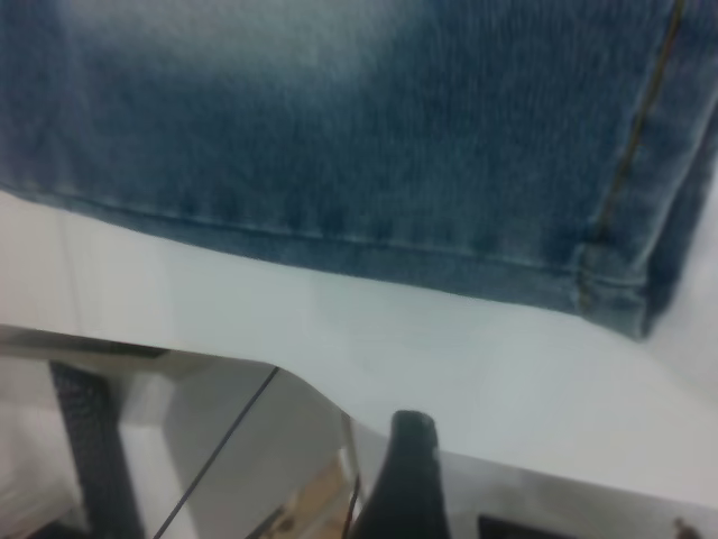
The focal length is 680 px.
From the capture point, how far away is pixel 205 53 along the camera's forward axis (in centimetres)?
27.1

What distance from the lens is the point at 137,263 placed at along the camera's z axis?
1.104ft

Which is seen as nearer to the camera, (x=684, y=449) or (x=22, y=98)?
(x=684, y=449)

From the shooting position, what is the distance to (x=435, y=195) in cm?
22.8

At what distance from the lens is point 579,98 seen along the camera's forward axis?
194mm

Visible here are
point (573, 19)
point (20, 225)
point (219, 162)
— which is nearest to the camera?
point (573, 19)

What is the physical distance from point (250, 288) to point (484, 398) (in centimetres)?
11.2

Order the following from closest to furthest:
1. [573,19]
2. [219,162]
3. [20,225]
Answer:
[573,19], [219,162], [20,225]

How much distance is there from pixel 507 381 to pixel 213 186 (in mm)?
143

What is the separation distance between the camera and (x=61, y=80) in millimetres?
322

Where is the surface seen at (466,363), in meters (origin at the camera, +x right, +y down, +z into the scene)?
(0.040, 0.031, 0.240)

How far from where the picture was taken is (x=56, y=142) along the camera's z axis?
0.34 m

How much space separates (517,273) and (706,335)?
0.182ft

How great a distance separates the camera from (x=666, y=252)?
19.4cm

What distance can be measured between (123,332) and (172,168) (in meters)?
0.11

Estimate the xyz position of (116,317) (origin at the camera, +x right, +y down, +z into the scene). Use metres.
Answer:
(-0.124, 0.022, 0.359)

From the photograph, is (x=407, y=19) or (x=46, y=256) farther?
(x=46, y=256)

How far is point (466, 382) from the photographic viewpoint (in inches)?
9.51

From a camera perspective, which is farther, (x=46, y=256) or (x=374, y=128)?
(x=46, y=256)

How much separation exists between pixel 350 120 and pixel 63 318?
23.6 cm

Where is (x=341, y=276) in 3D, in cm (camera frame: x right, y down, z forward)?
(-0.4, 0.0, 26.3)

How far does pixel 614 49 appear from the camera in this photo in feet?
0.61

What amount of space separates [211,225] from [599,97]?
0.17m
